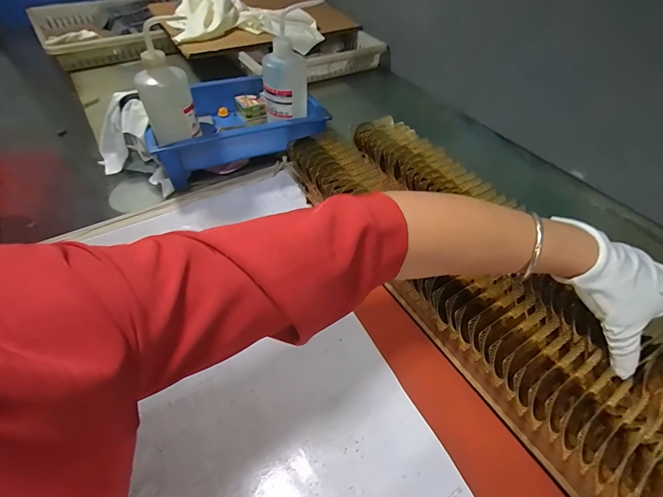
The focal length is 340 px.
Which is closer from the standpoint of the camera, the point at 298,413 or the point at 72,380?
the point at 72,380

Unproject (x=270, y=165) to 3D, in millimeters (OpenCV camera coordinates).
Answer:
(-116, -158, 653)

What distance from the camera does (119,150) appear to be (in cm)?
63.7

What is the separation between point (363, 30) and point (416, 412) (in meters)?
1.088

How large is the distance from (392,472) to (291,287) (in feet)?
0.803

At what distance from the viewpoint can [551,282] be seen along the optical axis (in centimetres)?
36.2

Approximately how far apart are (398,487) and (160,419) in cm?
24.3

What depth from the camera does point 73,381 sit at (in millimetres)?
123

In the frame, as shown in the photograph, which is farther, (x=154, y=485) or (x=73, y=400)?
(x=154, y=485)

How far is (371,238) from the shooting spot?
22.9 centimetres

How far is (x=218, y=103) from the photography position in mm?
726

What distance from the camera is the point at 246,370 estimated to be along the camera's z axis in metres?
0.382

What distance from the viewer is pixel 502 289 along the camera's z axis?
13.79 inches

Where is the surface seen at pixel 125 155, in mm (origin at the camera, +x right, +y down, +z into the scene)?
(-380, -171, 634)

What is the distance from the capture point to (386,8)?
1.030 meters

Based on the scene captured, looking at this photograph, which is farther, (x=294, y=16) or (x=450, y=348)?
(x=294, y=16)

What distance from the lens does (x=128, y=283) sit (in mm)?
157

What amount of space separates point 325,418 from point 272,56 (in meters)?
0.540

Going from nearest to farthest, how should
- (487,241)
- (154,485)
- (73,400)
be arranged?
(73,400) → (487,241) → (154,485)

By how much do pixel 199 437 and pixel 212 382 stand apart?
5.3 cm

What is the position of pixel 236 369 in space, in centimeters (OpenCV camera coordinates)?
(-10.6, 13.4, 38.2)

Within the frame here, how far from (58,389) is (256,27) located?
1074 millimetres

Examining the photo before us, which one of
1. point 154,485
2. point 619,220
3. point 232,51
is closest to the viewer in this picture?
point 154,485
